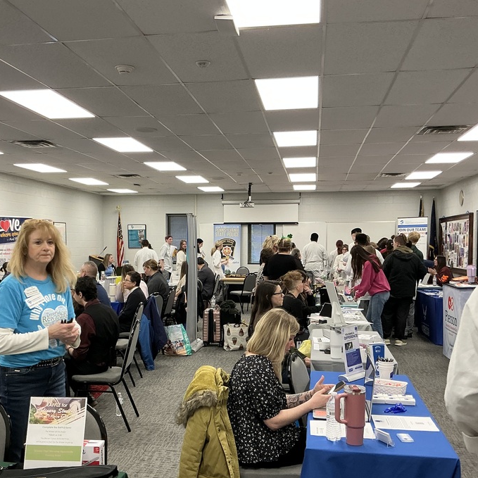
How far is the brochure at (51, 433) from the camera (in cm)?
216.3
